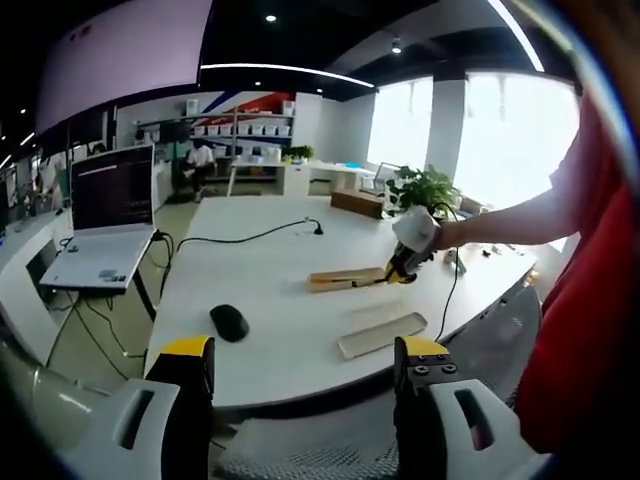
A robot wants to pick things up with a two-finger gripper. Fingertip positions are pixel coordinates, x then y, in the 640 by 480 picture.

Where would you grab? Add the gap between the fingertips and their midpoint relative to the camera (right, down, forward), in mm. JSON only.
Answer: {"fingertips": [[213, 333], [244, 315]], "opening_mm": 85, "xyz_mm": [-174, 170, 395]}

